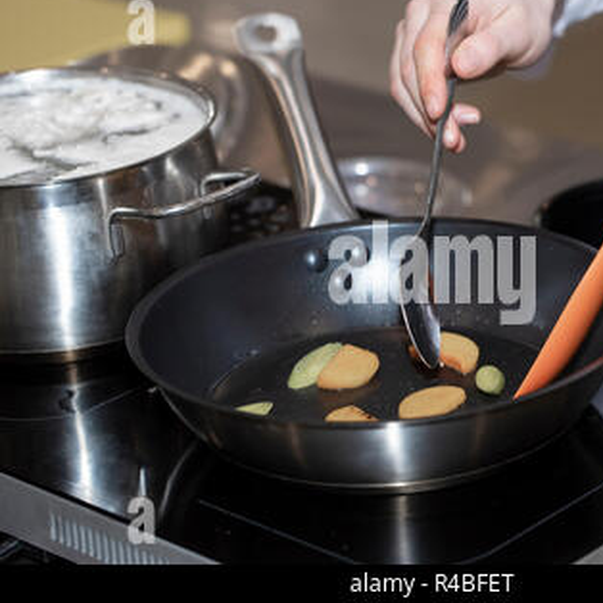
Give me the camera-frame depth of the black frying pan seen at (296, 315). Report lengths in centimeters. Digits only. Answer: 121.5
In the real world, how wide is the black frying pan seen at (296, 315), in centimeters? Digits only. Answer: 25.6
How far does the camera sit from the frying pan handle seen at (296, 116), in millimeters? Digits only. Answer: 1336
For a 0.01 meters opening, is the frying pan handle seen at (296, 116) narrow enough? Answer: no
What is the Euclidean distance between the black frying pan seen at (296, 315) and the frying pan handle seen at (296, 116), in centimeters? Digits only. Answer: 17.8
